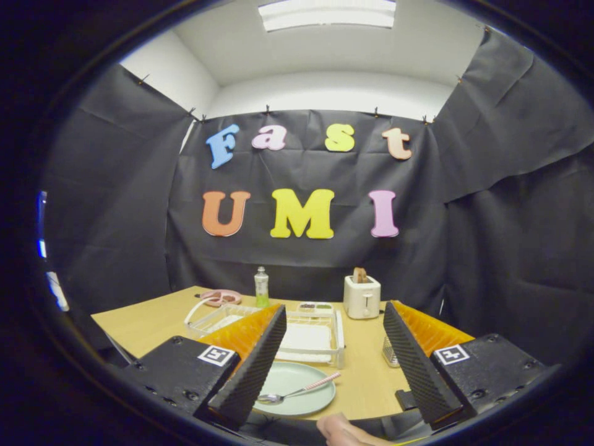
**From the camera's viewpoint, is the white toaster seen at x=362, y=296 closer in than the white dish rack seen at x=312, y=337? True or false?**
False.

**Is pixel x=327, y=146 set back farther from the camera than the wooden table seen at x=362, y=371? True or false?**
True.

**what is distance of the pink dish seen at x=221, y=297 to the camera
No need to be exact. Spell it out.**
Eighty-six centimetres.

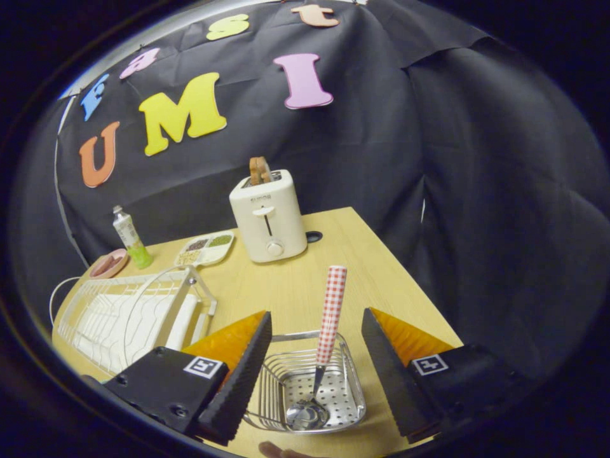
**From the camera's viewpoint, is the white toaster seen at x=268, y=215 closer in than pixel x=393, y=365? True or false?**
False.

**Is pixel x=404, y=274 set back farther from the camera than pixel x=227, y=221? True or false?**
False.

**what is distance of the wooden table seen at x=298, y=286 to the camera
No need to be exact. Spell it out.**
Thirty-three centimetres.

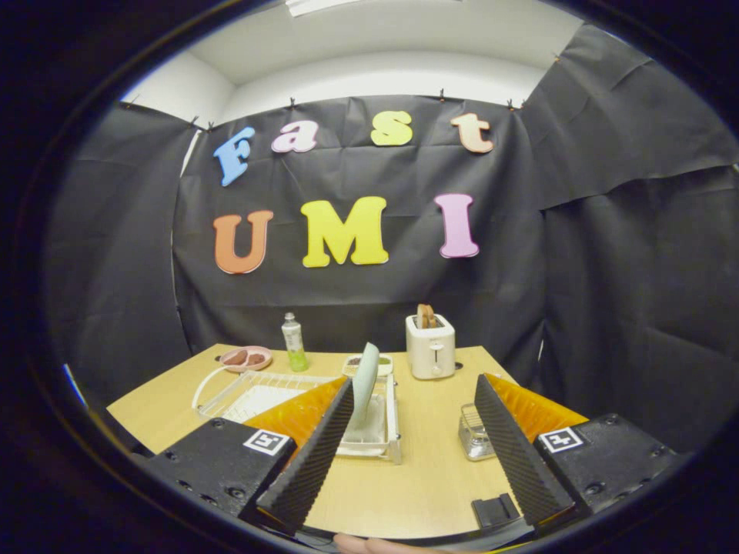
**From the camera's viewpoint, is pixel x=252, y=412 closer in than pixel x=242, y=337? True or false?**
True.

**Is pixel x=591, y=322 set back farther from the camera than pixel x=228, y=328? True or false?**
False.

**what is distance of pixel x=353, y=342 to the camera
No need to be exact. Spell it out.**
One hundred centimetres.

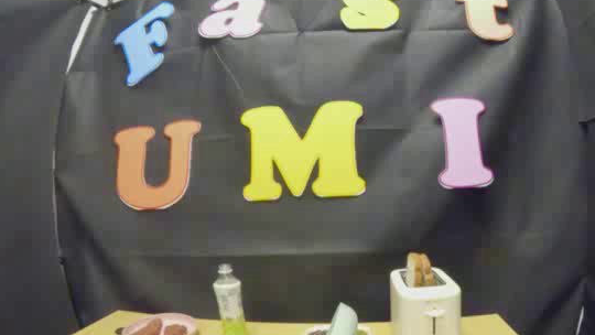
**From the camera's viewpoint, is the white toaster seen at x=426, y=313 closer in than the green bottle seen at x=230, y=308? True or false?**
True.

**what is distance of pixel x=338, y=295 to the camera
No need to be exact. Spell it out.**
Ninety-four centimetres.

